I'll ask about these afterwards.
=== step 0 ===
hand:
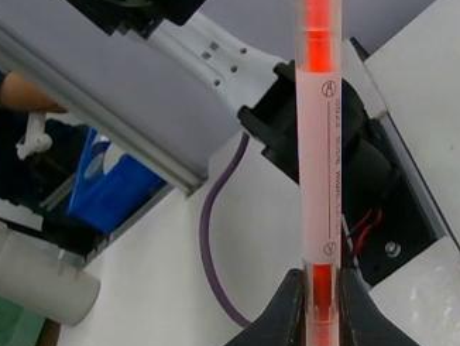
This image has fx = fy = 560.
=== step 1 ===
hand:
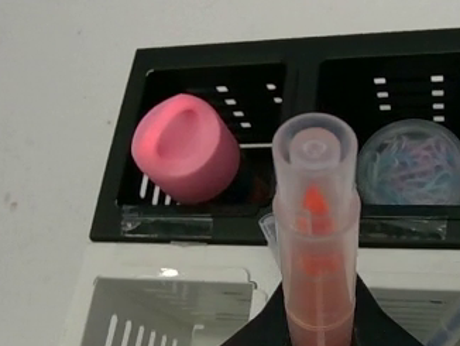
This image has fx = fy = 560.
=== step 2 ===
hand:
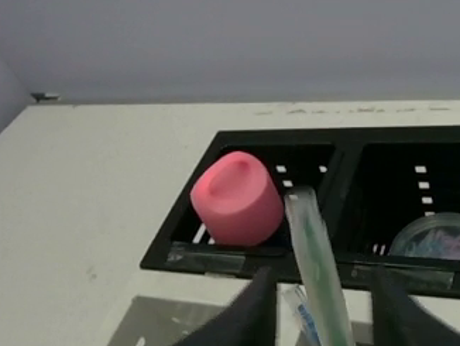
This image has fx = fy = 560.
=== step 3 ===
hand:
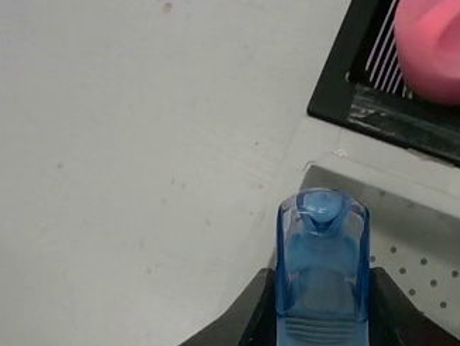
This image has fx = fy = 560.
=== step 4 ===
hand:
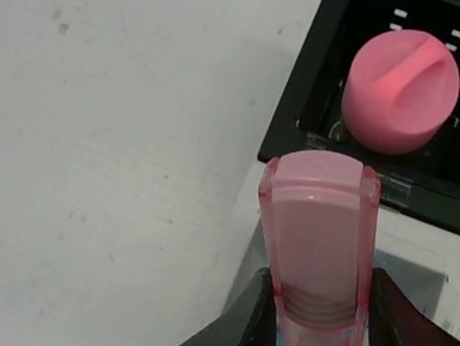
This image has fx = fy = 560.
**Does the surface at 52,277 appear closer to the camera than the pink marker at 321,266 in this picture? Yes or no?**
no

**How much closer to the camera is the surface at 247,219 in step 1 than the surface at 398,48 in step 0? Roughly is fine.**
403 mm

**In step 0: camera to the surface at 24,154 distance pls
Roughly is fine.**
1524 mm

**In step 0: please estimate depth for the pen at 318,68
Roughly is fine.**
115 mm

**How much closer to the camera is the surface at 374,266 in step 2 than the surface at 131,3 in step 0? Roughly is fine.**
50 mm

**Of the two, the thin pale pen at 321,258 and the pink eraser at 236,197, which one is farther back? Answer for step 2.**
the pink eraser

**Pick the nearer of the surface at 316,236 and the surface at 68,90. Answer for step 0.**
the surface at 316,236

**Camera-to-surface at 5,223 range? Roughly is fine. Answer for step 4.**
358 mm

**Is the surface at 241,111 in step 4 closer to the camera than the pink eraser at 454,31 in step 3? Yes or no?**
no

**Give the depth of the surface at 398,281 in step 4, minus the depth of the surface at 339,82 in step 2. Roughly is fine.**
-381 mm

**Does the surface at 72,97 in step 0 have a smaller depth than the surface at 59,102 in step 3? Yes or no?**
no

